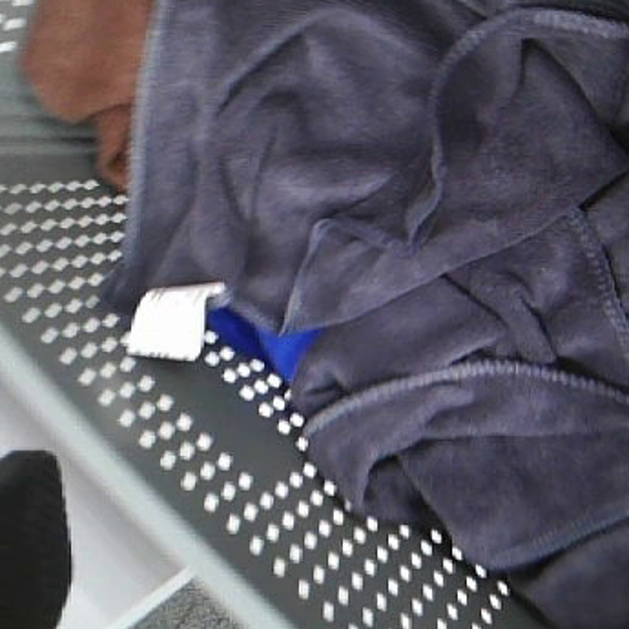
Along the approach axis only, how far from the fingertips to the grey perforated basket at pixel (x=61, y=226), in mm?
approx. 249 millimeters

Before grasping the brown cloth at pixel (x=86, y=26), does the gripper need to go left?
yes

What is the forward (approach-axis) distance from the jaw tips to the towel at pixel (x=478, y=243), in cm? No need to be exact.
approx. 22 centimeters

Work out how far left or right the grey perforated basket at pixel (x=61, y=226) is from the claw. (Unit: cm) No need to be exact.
14 centimeters to the left

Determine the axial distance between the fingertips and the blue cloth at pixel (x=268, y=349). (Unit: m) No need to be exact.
approx. 0.23 meters

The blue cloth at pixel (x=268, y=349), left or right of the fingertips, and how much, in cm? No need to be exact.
6 centimeters to the left

